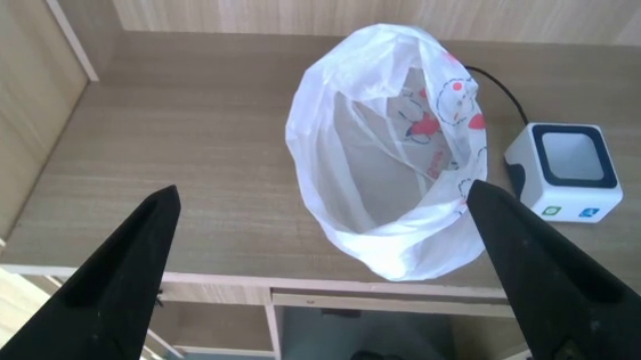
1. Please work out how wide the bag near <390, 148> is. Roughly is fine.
I'd put it at 23 cm.
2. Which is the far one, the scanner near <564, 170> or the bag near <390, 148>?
I'd go with the bag.
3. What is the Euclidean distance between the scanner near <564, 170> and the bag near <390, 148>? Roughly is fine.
Approximately 21 cm.
